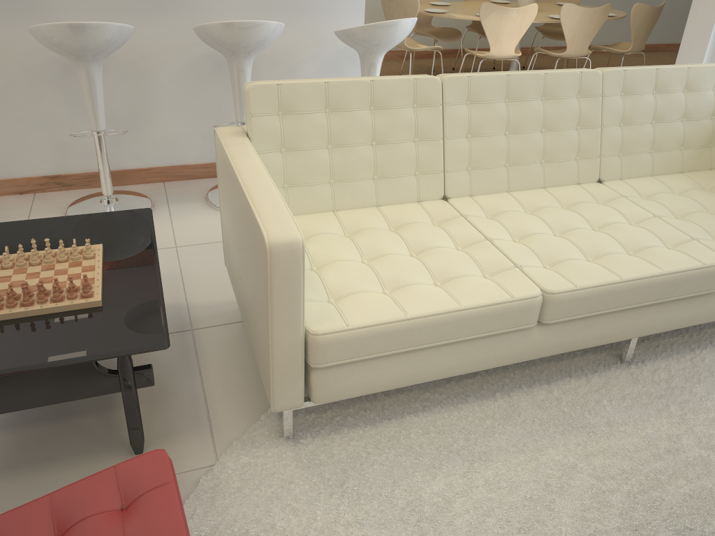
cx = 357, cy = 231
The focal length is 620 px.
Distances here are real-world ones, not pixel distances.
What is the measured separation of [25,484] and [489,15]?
4.55 meters

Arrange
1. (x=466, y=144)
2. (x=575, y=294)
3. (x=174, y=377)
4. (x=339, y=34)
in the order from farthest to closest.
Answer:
1. (x=339, y=34)
2. (x=466, y=144)
3. (x=174, y=377)
4. (x=575, y=294)

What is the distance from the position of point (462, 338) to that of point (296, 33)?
7.67 ft

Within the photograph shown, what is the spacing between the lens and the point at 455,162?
8.35 ft

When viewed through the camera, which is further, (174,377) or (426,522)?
(174,377)

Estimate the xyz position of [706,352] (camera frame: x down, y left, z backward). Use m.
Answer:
(0.48, -1.37, -2.44)

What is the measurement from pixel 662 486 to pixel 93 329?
1718 mm

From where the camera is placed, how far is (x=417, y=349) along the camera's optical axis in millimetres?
1875

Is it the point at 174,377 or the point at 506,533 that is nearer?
the point at 506,533

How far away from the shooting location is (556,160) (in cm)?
271

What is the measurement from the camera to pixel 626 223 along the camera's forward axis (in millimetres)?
2471

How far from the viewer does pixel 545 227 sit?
2.40 meters

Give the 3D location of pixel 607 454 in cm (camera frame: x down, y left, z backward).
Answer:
(70, -78, -194)

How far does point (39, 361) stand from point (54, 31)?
170 centimetres

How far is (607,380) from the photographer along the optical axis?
2.26 meters

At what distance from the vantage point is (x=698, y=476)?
1.88m

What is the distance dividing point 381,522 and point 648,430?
3.19ft

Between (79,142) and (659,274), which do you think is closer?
(659,274)

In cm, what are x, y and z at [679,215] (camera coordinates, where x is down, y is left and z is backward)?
(-7, -134, -258)

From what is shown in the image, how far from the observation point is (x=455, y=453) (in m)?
1.91

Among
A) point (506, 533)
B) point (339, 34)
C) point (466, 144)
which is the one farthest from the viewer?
point (339, 34)

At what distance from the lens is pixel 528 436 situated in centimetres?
200

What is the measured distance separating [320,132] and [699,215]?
1596 mm
